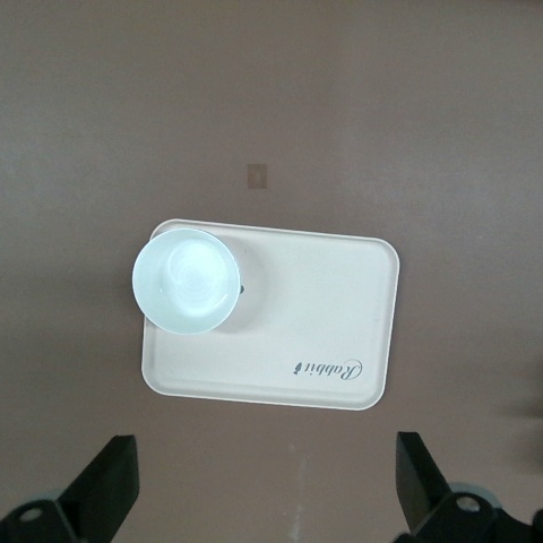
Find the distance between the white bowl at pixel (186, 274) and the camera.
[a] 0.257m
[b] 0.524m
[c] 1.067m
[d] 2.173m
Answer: [b]
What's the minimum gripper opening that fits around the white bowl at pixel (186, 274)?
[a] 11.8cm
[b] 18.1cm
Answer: [a]
